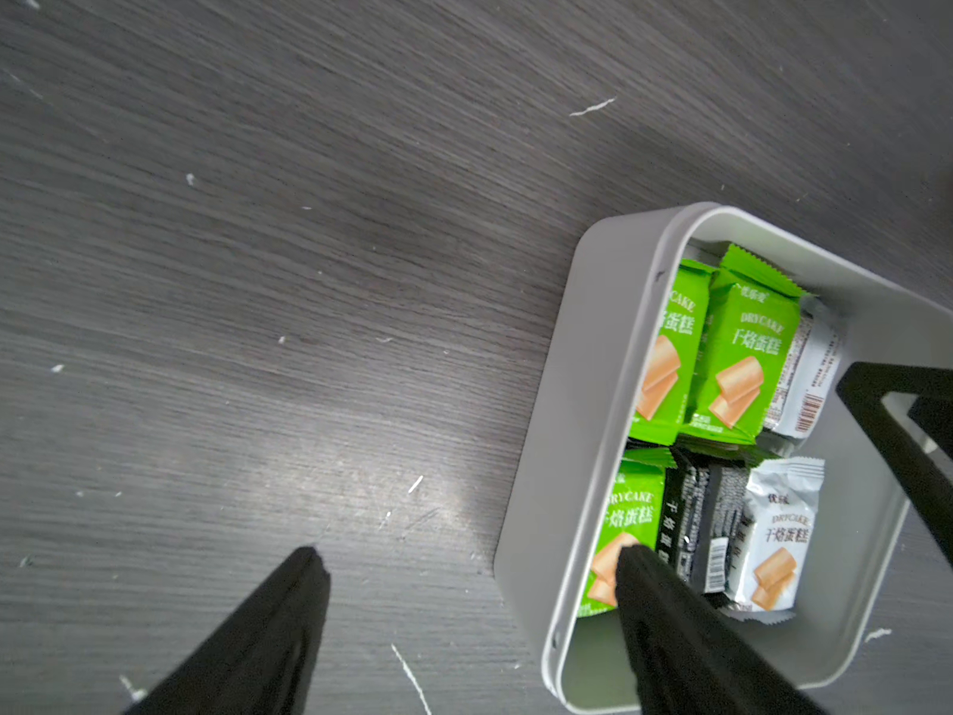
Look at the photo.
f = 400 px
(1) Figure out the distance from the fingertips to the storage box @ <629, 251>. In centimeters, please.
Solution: 11.7 centimeters
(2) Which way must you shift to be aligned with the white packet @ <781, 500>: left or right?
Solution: Right
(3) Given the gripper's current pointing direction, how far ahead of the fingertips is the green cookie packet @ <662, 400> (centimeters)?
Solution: 7.8 centimeters
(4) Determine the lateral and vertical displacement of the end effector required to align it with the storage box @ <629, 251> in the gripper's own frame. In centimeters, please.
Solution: Right: 6.3 centimeters and up: 5.1 centimeters
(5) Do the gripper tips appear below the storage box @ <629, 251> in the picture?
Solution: Yes
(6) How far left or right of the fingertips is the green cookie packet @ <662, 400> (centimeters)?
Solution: Right: 8.5 centimeters
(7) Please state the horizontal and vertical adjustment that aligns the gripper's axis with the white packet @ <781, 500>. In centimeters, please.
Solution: Right: 16.5 centimeters and down: 6.9 centimeters
